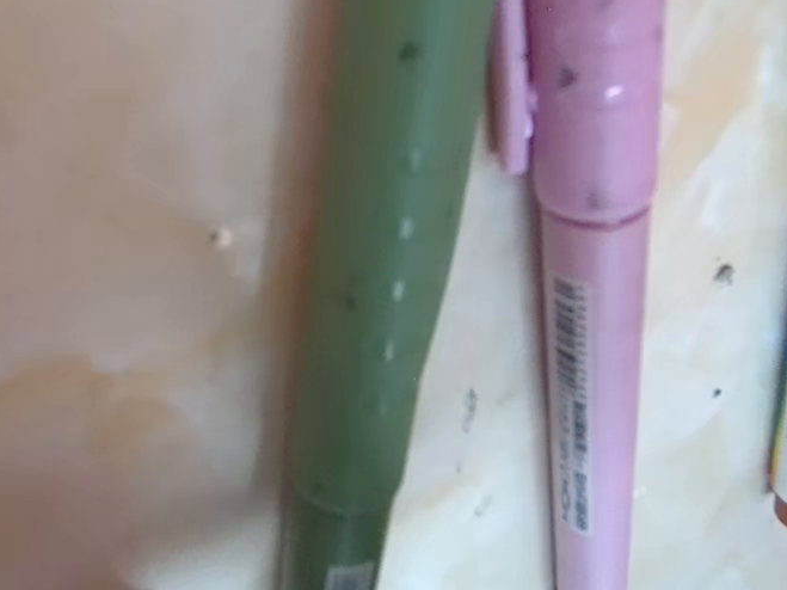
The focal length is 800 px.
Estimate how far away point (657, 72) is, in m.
0.080
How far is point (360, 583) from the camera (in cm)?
9.4
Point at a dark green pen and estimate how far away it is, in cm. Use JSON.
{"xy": [395, 235], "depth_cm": 7.7}
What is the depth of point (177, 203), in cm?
7.7
